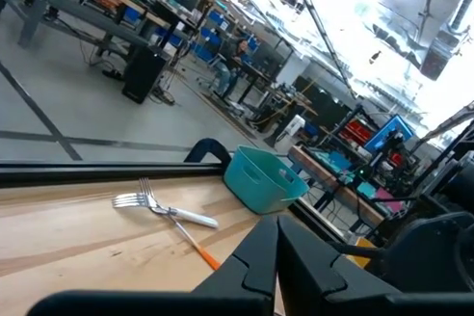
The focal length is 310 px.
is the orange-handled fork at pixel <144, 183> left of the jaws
yes
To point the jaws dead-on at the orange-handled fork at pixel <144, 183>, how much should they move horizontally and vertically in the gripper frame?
left: 16.8 cm, down: 11.3 cm
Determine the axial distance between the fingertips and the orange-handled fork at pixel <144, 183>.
approx. 33.4 cm
